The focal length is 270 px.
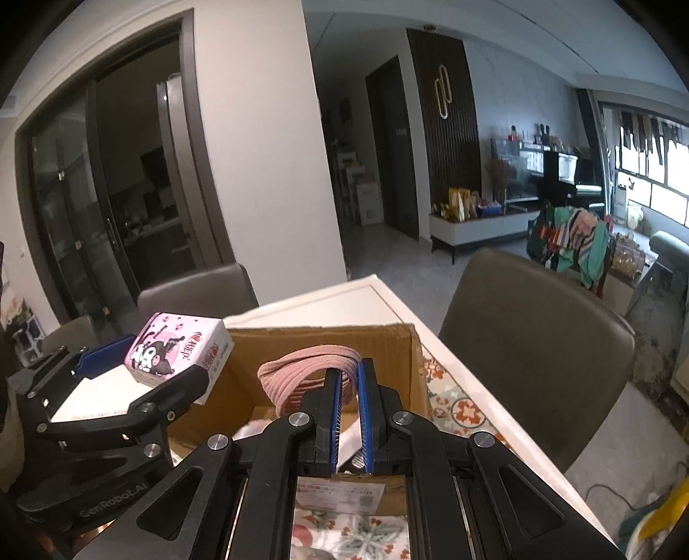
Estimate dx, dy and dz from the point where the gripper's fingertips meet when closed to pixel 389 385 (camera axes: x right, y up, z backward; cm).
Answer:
(4.5, -6.3, -15.6)

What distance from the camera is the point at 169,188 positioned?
2748mm

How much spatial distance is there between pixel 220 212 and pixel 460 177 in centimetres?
221.8

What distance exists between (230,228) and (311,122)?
0.689 m

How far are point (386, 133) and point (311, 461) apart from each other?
133.25 inches

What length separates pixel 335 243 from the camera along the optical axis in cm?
147.4

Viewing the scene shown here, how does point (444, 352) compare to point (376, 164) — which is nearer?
point (444, 352)

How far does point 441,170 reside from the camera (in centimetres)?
221.4

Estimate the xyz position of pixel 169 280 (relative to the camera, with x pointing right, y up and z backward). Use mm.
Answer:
(-498, 46, -619)

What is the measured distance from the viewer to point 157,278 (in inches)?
113.72

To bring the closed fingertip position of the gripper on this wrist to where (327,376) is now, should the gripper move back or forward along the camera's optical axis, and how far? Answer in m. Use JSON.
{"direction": "back", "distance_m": 0.026}

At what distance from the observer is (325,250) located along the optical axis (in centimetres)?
147.6

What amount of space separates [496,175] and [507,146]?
0.463 m

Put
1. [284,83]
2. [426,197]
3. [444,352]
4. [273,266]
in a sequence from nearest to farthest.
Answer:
1. [444,352]
2. [284,83]
3. [273,266]
4. [426,197]

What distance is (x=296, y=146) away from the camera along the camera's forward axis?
3.818ft

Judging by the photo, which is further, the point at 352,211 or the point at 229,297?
the point at 352,211

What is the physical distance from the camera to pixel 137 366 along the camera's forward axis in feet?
0.426

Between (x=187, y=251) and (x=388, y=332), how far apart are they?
135.14 inches

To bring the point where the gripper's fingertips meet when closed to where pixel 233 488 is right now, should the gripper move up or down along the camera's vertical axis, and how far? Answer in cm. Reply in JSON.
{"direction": "down", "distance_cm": 1.8}

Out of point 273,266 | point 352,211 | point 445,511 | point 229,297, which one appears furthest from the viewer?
point 352,211

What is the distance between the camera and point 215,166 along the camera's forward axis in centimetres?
108.5

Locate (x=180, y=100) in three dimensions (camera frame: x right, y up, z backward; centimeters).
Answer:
(-90.9, 106.7, -92.1)

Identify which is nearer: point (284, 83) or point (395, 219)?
point (284, 83)

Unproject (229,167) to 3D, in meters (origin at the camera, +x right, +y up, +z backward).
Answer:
(-0.587, 0.642, -1.111)

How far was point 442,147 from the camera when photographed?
210.3cm

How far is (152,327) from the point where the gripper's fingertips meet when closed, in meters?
0.146

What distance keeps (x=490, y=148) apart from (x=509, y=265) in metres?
2.676
